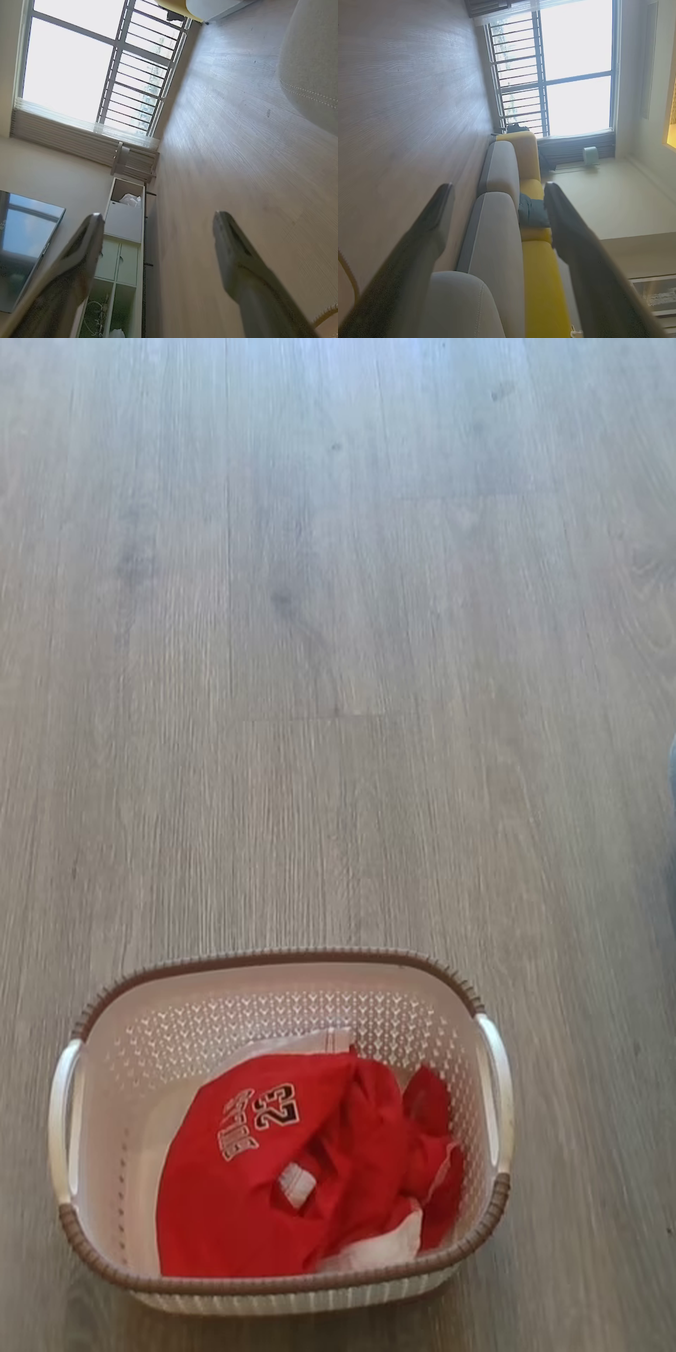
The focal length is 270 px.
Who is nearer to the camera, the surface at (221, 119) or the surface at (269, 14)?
The surface at (269, 14)
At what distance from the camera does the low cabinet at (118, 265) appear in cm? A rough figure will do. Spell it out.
One hundred seventy-seven centimetres
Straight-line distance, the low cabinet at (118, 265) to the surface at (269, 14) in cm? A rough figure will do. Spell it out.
One hundred sixty-six centimetres
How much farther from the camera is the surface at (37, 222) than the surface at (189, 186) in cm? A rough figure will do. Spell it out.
Forty-one centimetres
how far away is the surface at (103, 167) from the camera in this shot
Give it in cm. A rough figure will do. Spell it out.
Three hundred forty-nine centimetres
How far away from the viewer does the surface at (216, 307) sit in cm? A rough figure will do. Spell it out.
One hundred six centimetres
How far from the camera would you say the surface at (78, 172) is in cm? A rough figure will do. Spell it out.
Three hundred twenty-two centimetres
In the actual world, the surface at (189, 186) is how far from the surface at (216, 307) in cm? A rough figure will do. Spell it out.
Eighty-six centimetres
